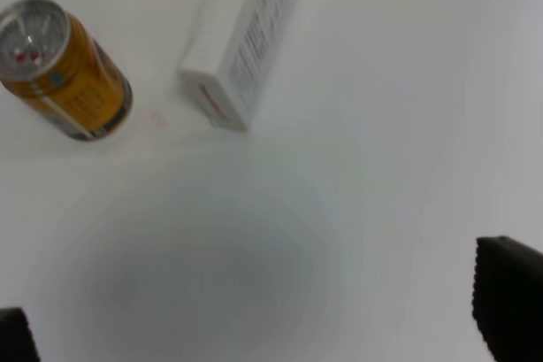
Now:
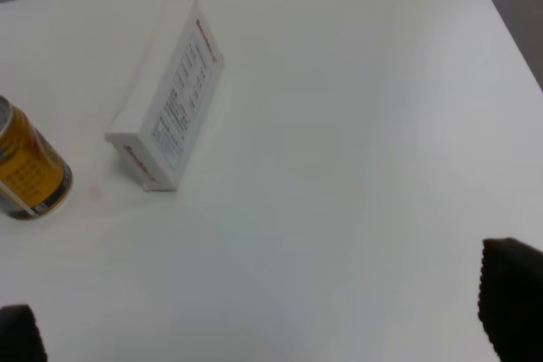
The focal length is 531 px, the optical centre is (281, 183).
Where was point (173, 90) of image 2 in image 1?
[255, 14]
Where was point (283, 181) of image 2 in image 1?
[370, 135]
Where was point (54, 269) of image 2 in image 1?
[115, 203]
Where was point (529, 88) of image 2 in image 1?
out of view
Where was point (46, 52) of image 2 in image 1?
out of view
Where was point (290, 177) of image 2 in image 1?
[379, 132]
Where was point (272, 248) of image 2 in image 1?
[352, 217]
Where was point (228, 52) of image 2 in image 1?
out of view
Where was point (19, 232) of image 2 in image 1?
[77, 154]
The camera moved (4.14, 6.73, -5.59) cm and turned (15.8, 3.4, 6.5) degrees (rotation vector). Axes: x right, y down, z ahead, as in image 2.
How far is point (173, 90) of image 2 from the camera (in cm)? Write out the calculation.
Same point in image 1: (255, 14)
Lens distortion: small
Corrected for the turn = (255, 14) rotated by (-15.8, -3.4, -6.5) degrees = (215, 171)
Parallax in y = 171 − 90 = 81 px
Pixels from centre = 171 − 183 = -12 px
Depth = (focal length × move down − pixels from centre × move ahead) ÷ parallax = (531 × 6.73 − (-12) × (-5.59)) ÷ 81 = (3573.63 − 67.08) ÷ 81 = 3506.55 ÷ 81 = 43.3 cm
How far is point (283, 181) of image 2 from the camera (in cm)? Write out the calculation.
Same point in image 1: (370, 135)
Lens distortion: small
Corrected for the turn = (370, 135) rotated by (-15.8, -3.4, -6.5) degrees = (341, 274)
Parallax in y = 274 − 181 = 93 px
Pixels from centre = 274 − 183 = 91 px
Depth = (focal length × move down − pixels from centre × move ahead) ÷ parallax = (531 × 6.73 − 91 × (-5.59)) ÷ 93 = (3573.63 − (-508.69)) ÷ 93 = 4082.32 ÷ 93 = 43.9 cm
